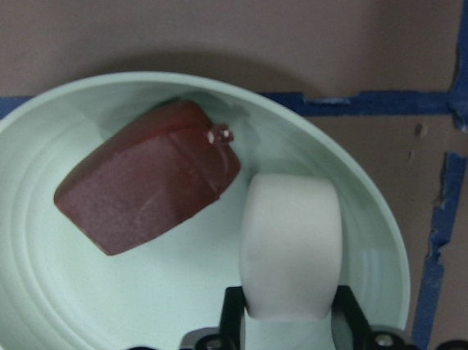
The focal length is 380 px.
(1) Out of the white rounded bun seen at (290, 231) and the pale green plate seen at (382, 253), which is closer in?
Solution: The white rounded bun
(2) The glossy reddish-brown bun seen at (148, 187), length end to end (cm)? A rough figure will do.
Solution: 6 centimetres
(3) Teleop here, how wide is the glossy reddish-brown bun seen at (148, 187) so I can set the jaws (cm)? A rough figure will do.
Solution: 4 centimetres
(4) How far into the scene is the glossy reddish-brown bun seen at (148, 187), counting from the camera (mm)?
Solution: 124 millimetres
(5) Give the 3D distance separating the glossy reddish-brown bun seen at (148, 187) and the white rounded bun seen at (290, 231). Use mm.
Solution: 50 millimetres
